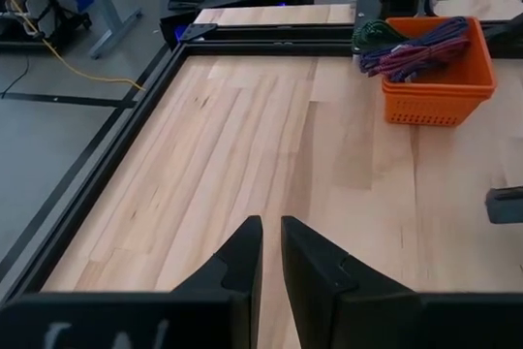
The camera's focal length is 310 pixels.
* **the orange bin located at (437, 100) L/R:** right
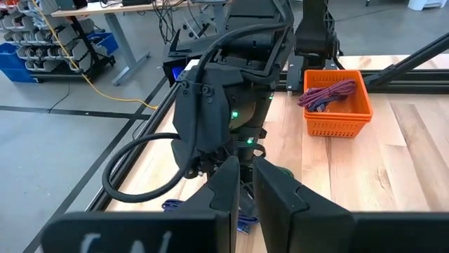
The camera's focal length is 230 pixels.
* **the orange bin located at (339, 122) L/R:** right
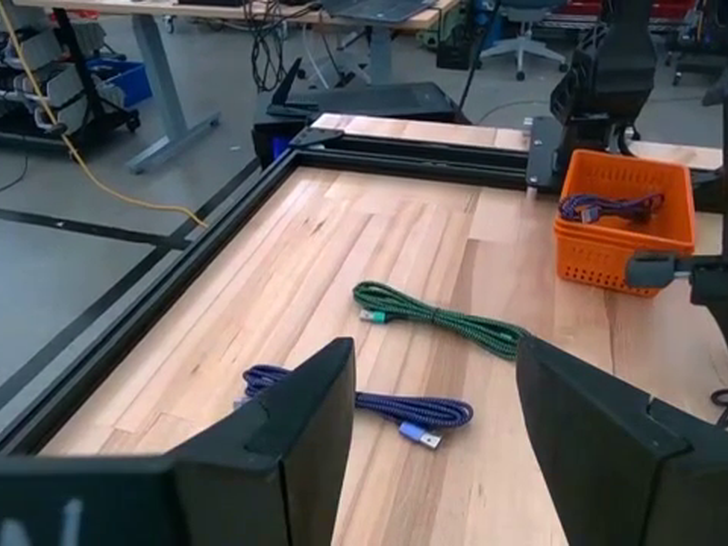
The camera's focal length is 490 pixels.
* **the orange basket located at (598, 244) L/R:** right
